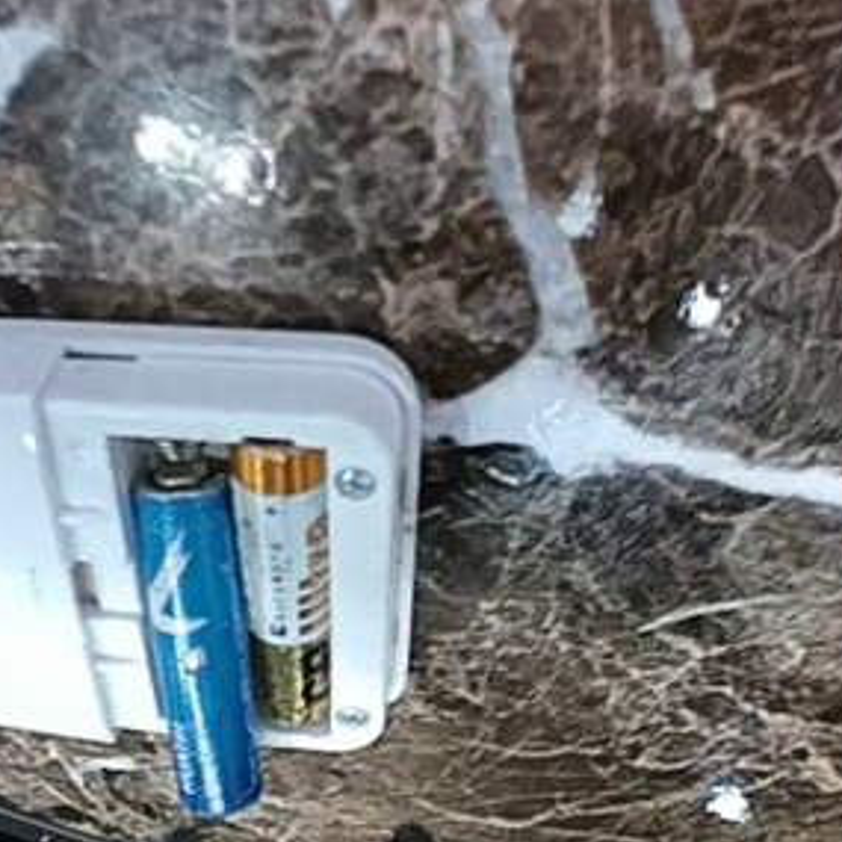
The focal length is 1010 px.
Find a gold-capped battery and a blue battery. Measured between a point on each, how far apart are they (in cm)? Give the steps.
Gold-capped battery: pixel (282, 527), depth ≈ 9.9 cm
Blue battery: pixel (184, 512), depth ≈ 9.9 cm
Offset in the image plane ≈ 1.0 cm
Depth offset = 9.9 − 9.9 = 0.0 cm
Distance = √(offset in the image plane² + depth offset²) = √(1.0² + 0.0²) = 1.0 cm
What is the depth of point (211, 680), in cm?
10.6
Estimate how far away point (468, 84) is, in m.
0.088
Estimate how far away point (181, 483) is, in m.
0.099
